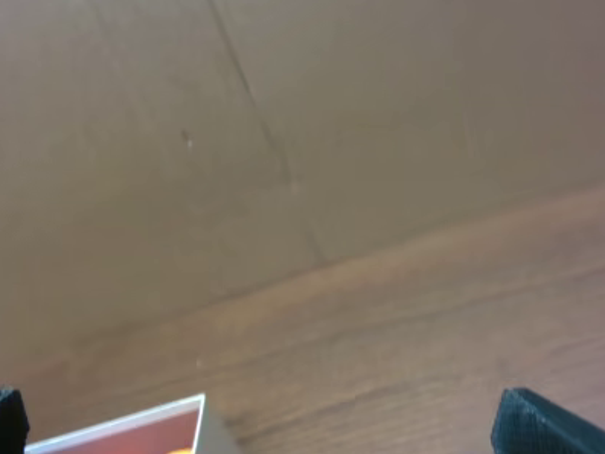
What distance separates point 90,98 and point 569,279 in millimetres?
578

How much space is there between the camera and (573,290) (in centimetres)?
48.9

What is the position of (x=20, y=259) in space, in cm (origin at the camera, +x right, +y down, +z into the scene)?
(-43.3, 5.0, 71.7)

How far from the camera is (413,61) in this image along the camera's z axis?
58.4 cm

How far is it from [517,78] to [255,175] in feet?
1.077

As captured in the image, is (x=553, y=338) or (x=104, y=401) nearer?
(x=553, y=338)

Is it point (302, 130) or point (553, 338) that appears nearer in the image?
point (553, 338)

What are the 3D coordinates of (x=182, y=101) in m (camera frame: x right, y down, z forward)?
(-0.151, -0.157, 0.609)

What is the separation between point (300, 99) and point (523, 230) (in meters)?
0.304

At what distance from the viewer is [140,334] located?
74.1cm

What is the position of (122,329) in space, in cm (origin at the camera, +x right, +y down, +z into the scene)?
(-29.1, 16.6, 77.0)

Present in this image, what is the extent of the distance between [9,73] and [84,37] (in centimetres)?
11.5

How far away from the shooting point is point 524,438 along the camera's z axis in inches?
3.45

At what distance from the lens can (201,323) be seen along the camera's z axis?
698mm

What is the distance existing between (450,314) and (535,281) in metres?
0.090

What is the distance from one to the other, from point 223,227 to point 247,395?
246 mm

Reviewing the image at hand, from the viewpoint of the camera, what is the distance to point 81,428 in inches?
22.86

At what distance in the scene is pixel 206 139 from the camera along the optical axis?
0.630m

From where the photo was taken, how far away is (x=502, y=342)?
18.29 inches

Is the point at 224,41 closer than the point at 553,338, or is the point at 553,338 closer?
the point at 553,338

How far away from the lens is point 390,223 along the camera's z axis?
67.6 centimetres

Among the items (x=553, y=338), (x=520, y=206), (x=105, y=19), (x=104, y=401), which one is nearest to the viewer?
(x=553, y=338)

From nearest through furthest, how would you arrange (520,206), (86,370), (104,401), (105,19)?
1. (105,19)
2. (104,401)
3. (520,206)
4. (86,370)
